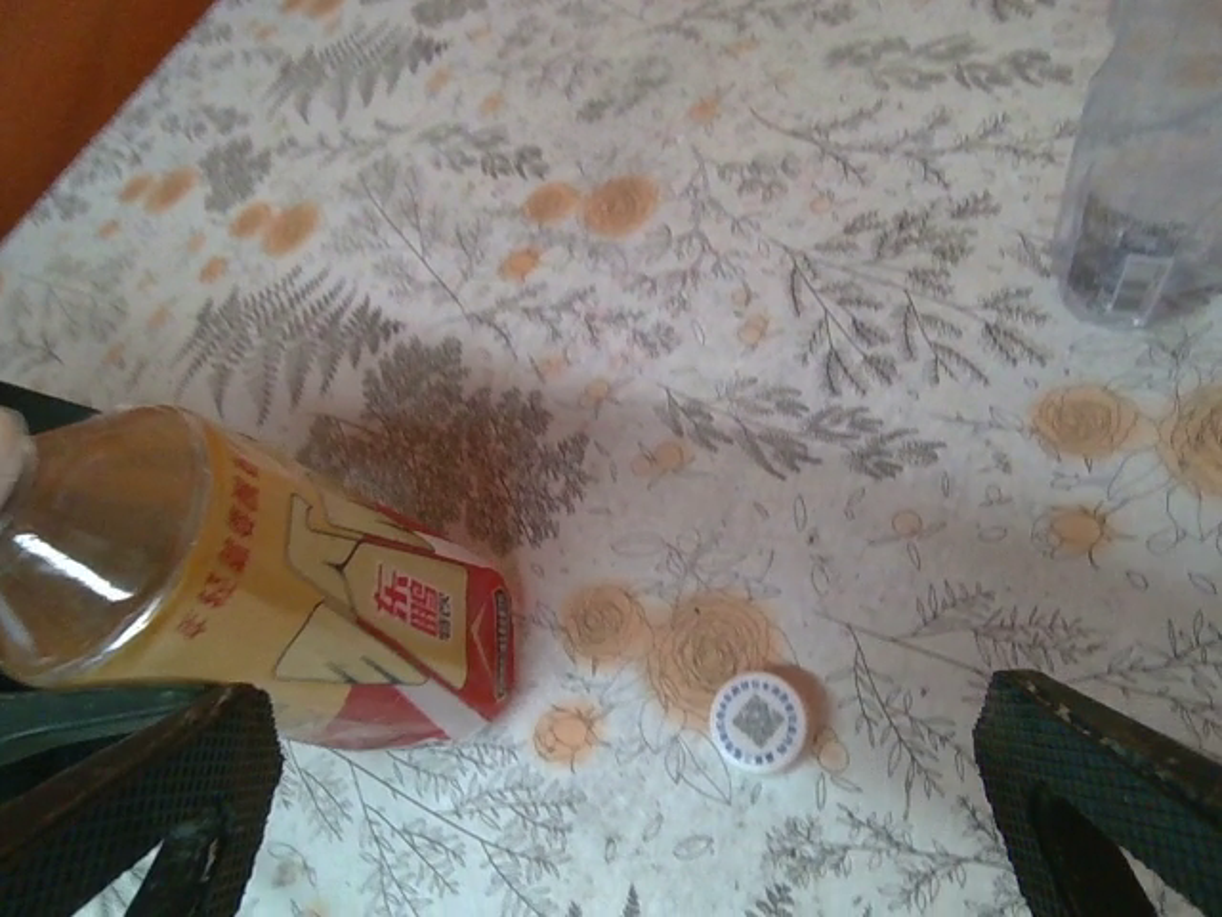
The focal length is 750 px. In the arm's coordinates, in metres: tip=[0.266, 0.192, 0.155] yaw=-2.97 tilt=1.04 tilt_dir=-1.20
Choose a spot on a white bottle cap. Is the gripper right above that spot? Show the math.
White bottle cap: at (757, 721)
Where the gripper would land: (786, 819)
Offset right in the picture ≈ -0.004 m
Offset up in the picture ≈ 0.026 m
Picture right, in the arm's axes = (cos(yaw), sin(yaw)) = (cos(-2.97), sin(-2.97)) = (-0.985, -0.171)
Picture up, in the arm's axes = (-sin(yaw), cos(yaw)) = (0.171, -0.985)
Move = offset right × picture right + offset up × picture up = -0.004 × (-0.985, -0.171) + 0.026 × (0.171, -0.985) = (0.008, -0.025) m
Target = tip + move = (0.266, 0.192) + (0.008, -0.025) = (0.274, 0.167) m
Length of the move = √(0.008² + (-0.025)²) = 0.026 m
Lined up (within 0.02 m)? 0.026 ≥ 0.02, so no
